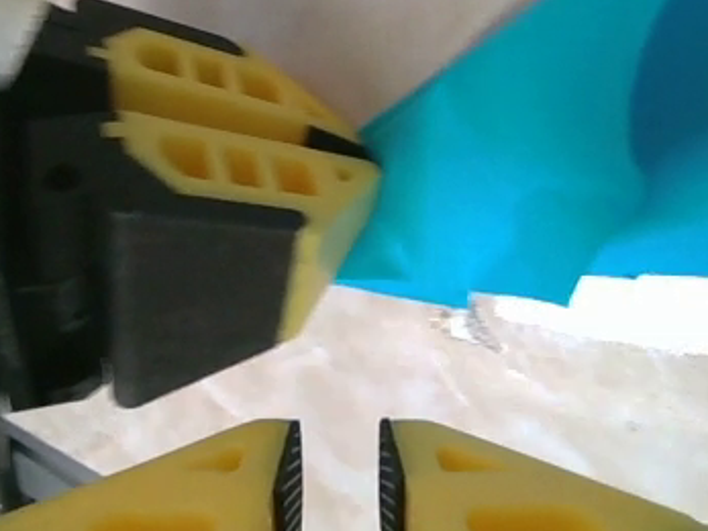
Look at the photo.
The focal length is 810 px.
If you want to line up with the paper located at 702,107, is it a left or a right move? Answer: I'd say right.
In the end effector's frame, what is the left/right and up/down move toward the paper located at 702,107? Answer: Move 2.3 in right and 0.9 in up.
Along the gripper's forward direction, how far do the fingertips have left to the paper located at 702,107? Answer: Still 2.0 in.
